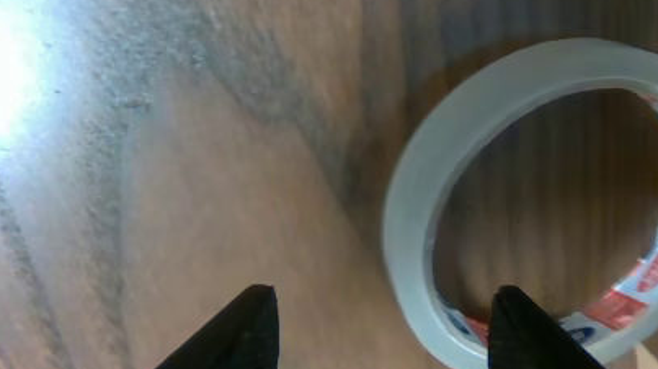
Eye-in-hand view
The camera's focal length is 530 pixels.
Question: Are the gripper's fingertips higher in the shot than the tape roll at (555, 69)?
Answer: no

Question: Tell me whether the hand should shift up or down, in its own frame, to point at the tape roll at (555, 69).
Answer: up

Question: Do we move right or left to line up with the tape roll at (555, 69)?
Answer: right

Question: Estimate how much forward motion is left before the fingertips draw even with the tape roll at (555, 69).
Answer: 4.4 centimeters

